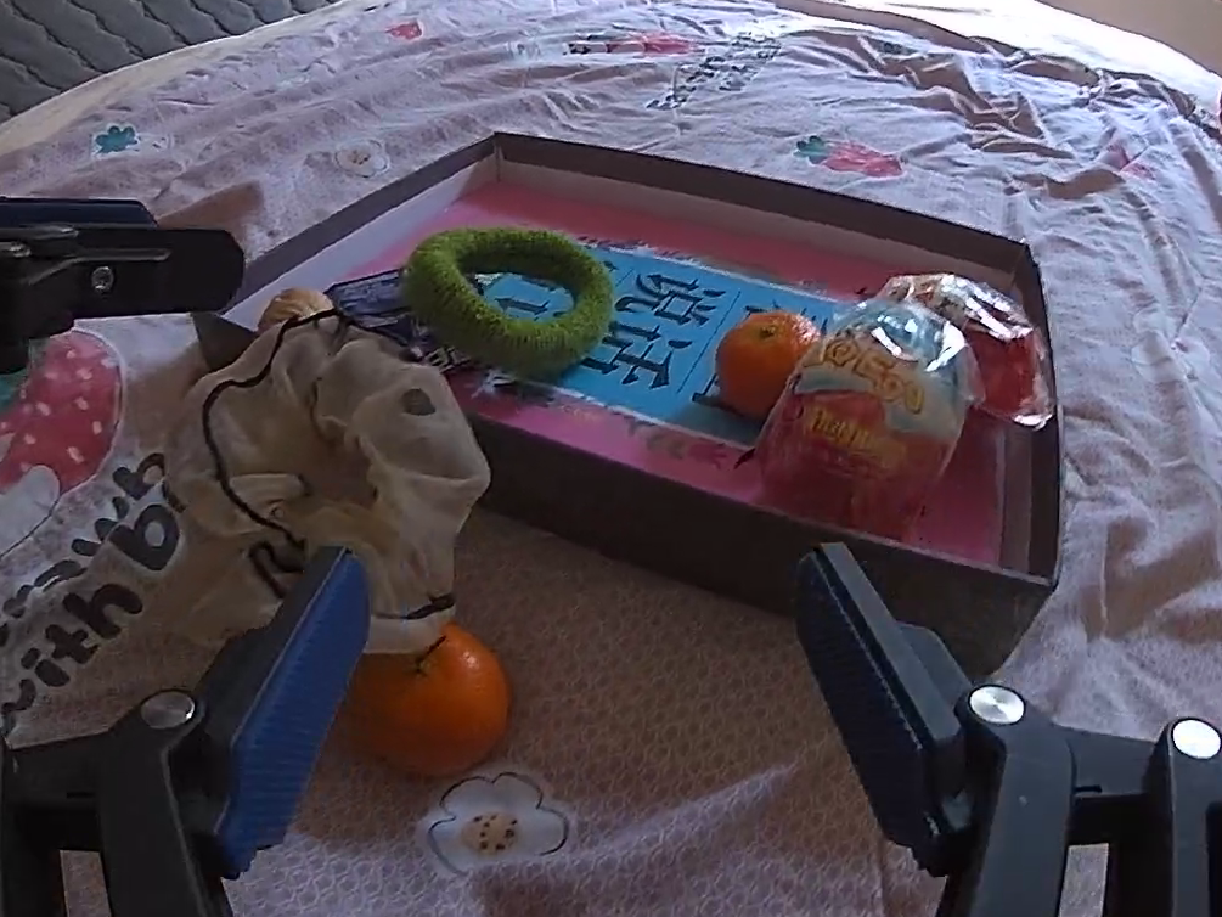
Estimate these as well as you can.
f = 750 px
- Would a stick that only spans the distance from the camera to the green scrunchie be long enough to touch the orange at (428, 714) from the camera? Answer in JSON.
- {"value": "yes"}
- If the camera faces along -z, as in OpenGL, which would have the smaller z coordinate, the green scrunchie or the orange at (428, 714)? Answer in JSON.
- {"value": "the green scrunchie"}
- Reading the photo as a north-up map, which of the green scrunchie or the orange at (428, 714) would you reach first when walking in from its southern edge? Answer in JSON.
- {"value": "the orange"}
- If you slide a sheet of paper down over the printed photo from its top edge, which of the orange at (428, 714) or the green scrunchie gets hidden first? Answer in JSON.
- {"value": "the green scrunchie"}
